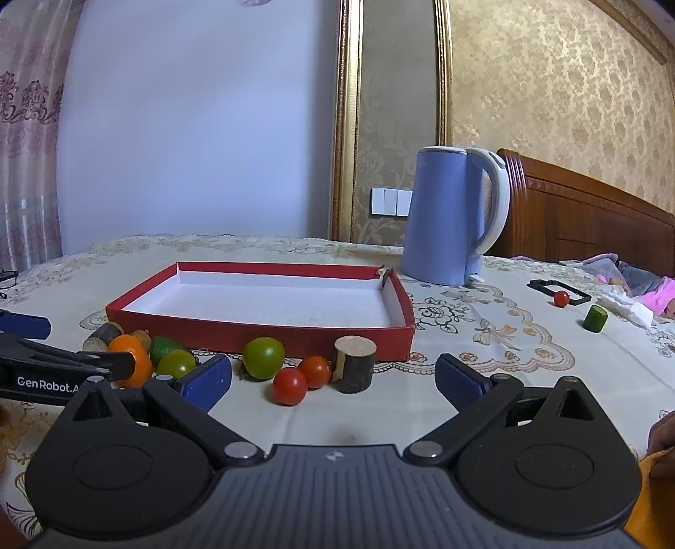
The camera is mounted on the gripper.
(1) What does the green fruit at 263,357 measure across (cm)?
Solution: 3.4
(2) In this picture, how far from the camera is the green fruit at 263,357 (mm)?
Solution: 241
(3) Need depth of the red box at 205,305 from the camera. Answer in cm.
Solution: 37.9
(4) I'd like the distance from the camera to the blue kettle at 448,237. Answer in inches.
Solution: 19.5
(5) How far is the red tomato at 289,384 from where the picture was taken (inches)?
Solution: 8.5
